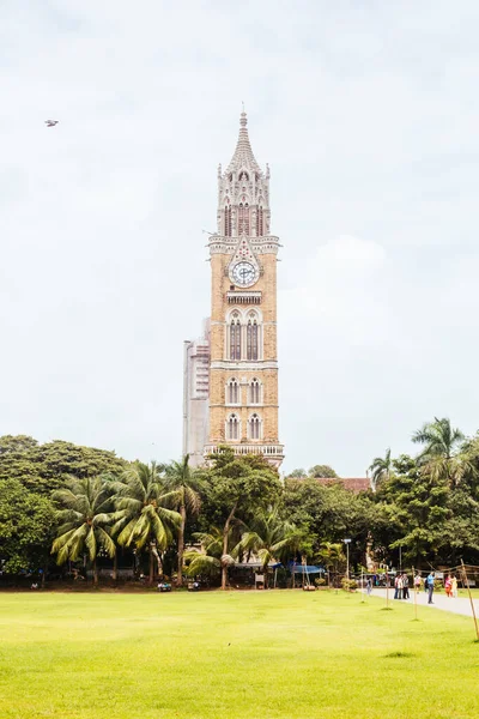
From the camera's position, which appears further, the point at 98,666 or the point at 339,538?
the point at 339,538

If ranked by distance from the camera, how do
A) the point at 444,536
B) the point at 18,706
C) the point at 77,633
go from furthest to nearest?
1. the point at 444,536
2. the point at 77,633
3. the point at 18,706

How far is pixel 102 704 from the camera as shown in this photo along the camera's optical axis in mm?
11539

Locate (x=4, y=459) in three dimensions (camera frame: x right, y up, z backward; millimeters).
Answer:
(-16542, -7029, -57812)

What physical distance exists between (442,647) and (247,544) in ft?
104

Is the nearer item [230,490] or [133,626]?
[133,626]

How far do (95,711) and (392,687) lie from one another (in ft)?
14.8

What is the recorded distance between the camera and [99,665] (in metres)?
14.8

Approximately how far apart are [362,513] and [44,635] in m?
36.6

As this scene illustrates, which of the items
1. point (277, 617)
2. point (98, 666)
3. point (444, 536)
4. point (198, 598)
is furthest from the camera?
point (444, 536)

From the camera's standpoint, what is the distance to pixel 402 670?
14.0m

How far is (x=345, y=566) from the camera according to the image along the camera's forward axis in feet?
177

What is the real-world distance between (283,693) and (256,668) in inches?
95.0

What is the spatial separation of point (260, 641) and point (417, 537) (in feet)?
111

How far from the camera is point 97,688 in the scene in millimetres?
12617

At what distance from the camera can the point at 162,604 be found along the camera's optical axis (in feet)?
115

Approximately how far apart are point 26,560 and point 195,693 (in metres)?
40.6

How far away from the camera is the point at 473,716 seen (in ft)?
34.6

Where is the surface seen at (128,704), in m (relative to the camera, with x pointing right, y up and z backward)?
(-1.55, -4.82, -11.51)

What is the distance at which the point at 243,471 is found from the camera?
188 feet

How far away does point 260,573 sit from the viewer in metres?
52.1

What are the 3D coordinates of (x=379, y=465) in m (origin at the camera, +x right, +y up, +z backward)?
(12.87, -9.78, -75.88)

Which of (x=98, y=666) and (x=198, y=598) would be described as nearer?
(x=98, y=666)
